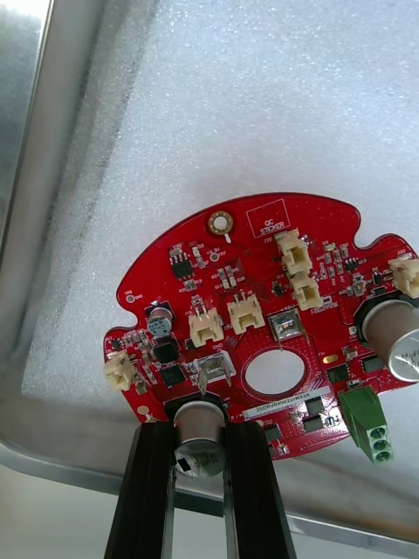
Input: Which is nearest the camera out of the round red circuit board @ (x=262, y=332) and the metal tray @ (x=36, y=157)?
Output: the metal tray
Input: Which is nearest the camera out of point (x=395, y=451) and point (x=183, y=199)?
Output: point (x=183, y=199)
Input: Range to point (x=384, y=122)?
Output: ~10.6 centimeters
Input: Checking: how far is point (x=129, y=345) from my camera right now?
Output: ~11.1 centimeters
